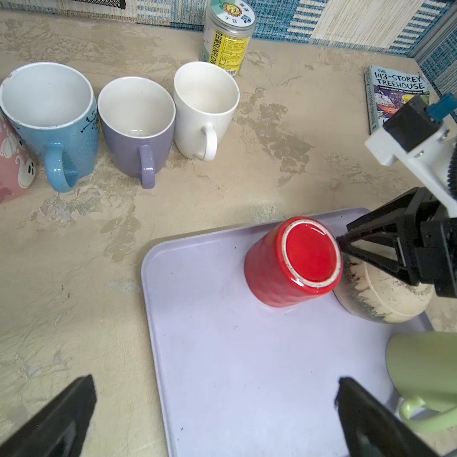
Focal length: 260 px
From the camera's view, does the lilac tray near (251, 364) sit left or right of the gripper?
right
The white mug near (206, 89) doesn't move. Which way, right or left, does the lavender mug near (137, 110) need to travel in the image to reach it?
right
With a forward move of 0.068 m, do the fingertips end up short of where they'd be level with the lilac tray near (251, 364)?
Yes
